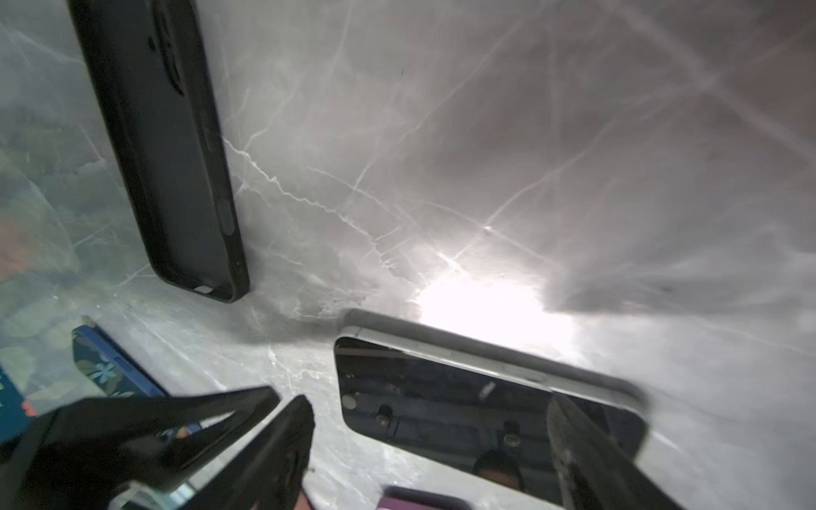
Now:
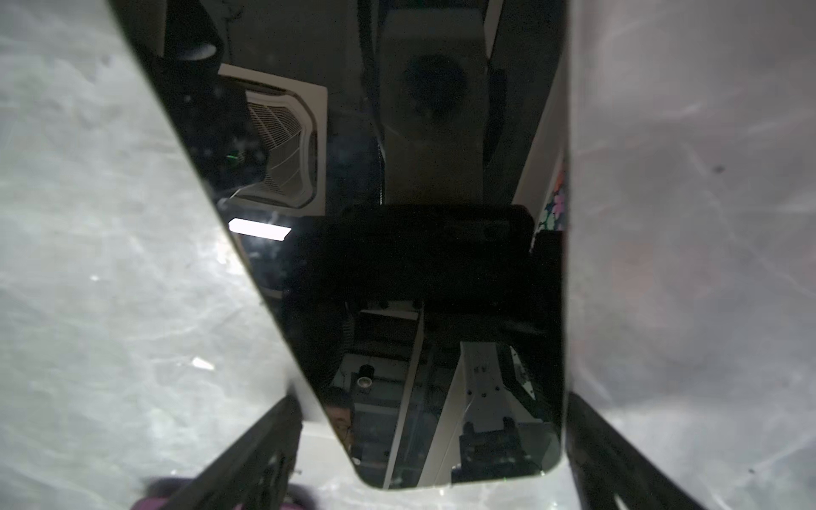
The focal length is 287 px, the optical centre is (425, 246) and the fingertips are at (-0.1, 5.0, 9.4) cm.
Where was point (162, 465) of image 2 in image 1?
[390, 477]
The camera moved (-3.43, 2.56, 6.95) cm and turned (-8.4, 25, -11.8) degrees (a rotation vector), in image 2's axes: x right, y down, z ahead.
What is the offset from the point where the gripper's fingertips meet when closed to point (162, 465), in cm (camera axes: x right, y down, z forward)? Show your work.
Match in image 1: (390, 477)
Lens distortion: small, but non-square pixels can throw off triangulation
Depth by eye ≈ 10.5 cm
Right of the camera ≈ -9.7 cm
Down from the camera ≈ 7.5 cm
Offset = (right, down, depth) - fingertips = (-9.7, 7.5, 10.5) - (-0.1, 5.0, 9.4) = (-9.6, 2.5, 1.1) cm
If I closed now, would that point be between the fingertips? no
